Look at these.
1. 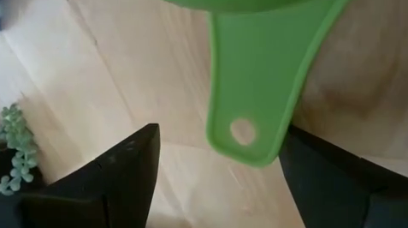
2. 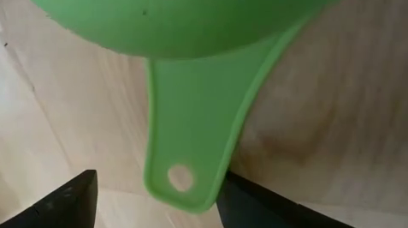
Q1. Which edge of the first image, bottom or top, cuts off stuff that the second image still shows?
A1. top

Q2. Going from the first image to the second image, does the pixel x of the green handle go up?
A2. no

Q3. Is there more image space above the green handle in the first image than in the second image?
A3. no

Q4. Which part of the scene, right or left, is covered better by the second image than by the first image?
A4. right

